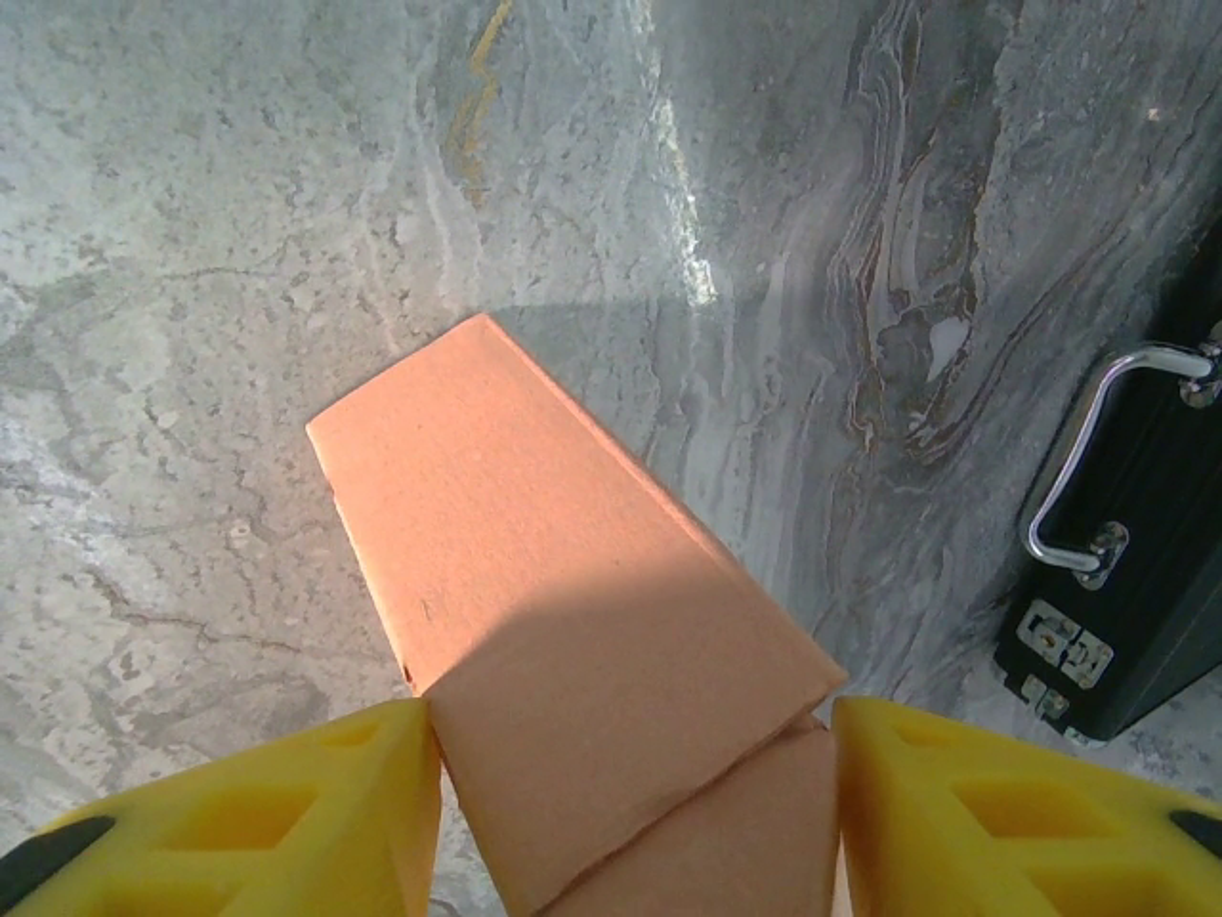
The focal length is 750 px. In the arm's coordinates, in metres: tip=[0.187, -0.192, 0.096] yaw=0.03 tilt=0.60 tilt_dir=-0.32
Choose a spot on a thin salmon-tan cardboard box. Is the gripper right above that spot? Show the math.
Thin salmon-tan cardboard box: pixel (621, 688)
Going straight down, the gripper lands at: (630, 741)
Offset right in the image: about -0.001 m
Offset up in the image: about 0.010 m
Image right, in the arm's axes = (cos(yaw), sin(yaw)) = (cos(0.03), sin(0.03)) = (1.000, 0.030)
Image up, in the arm's axes = (-sin(yaw), cos(yaw)) = (-0.030, 1.000)
Move = offset right * image right + offset up * image up = -0.001 * (1.000, 0.030) + 0.010 * (-0.030, 1.000) = (-0.001, 0.010) m
Target = tip + move = (0.187, -0.192) + (-0.001, 0.010) = (0.186, -0.182) m
Length of the move = sqrt((-0.001)^2 + 0.010^2) = 0.010 m
Lined up (within 0.02 m)? 0.010 < 0.02, so yes
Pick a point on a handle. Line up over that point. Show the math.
Handle: pixel (1093, 562)
Going straight down, the gripper lands at: (630, 741)
Offset right in the image: about 0.271 m
Offset up in the image: about -0.149 m (as if seen from straight overhead; perspective puts the point's pixel above the landing spot)
Image right, in the arm's axes = (cos(yaw), sin(yaw)) = (cos(0.03), sin(0.03)) = (1.000, 0.030)
Image up, in the arm's axes = (-sin(yaw), cos(yaw)) = (-0.030, 1.000)
Move = offset right * image right + offset up * image up = 0.271 * (1.000, 0.030) + (-0.149) * (-0.030, 1.000) = (0.275, -0.141) m
Target = tip + move = (0.187, -0.192) + (0.275, -0.141) = (0.462, -0.333) m
Length of the move = sqrt(0.275^2 + (-0.141)^2) = 0.309 m
Already lined up (within 0.02 m)? 0.309 >= 0.02, so no
